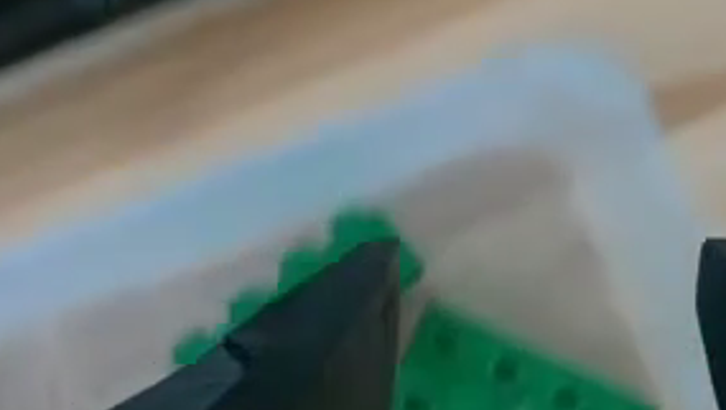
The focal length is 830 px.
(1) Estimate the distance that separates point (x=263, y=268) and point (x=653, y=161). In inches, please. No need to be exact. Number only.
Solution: 4
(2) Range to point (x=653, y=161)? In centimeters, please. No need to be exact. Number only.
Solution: 23
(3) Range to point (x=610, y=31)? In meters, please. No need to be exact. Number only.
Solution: 0.23
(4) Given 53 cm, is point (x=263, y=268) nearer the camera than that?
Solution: Yes
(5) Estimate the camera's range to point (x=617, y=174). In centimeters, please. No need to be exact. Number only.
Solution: 23
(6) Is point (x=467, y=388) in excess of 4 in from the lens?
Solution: Yes
